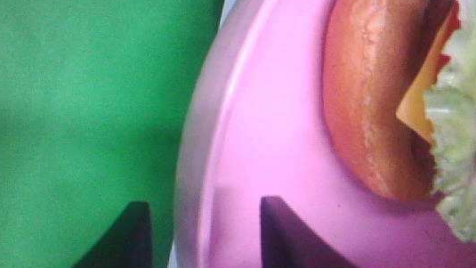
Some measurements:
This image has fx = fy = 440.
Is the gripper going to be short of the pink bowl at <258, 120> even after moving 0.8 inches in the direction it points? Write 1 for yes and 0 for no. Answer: 1
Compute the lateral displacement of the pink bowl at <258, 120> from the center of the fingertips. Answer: 2.0 centimeters right.
